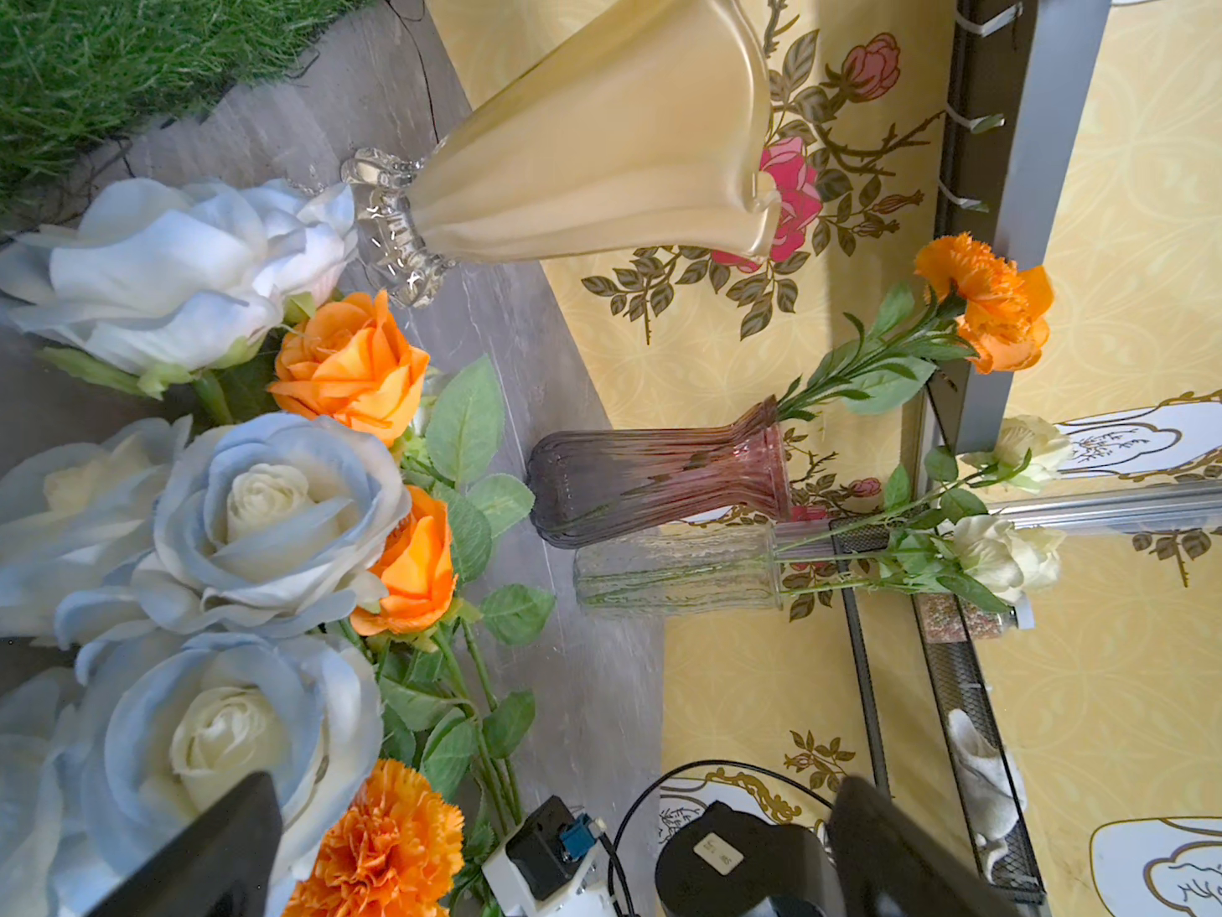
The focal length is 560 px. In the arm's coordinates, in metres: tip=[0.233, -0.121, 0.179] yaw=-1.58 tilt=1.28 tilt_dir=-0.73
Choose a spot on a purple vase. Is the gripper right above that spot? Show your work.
Purple vase: pixel (611, 484)
Going straight down, the gripper lands at: (145, 772)
Offset right in the picture ≈ 0.342 m
Offset up in the picture ≈ 0.178 m
Picture right, in the arm's axes = (cos(yaw), sin(yaw)) = (cos(-1.58), sin(-1.58)) = (-0.009, -1.000)
Picture up, in the arm's axes = (-sin(yaw), cos(yaw)) = (1.000, -0.009)
Move = offset right · picture right + offset up · picture up = 0.342 · (-0.009, -1.000) + 0.178 · (1.000, -0.009) = (0.175, -0.344) m
Target = tip + move = (0.233, -0.121) + (0.175, -0.344) = (0.408, -0.465) m
Length of the move = √(0.175² + (-0.344)²) = 0.386 m
Lined up (within 0.02 m)? 0.386 ≥ 0.02, so no
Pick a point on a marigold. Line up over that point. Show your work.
Marigold: pixel (1007, 298)
Going straight down, the gripper lands at: (145, 772)
Offset right in the picture ≈ 0.251 m
Offset up in the picture ≈ 0.210 m
Picture right, in the arm's axes = (cos(yaw), sin(yaw)) = (cos(-1.58), sin(-1.58)) = (-0.009, -1.000)
Picture up, in the arm's axes = (-sin(yaw), cos(yaw)) = (1.000, -0.009)
Move = offset right · picture right + offset up · picture up = 0.251 · (-0.009, -1.000) + 0.210 · (1.000, -0.009) = (0.208, -0.253) m
Target = tip + move = (0.233, -0.121) + (0.208, -0.253) = (0.441, -0.374) m
Length of the move = √(0.208² + (-0.253)²) = 0.328 m
Lined up already (within 0.02 m)? 0.328 ≥ 0.02, so no
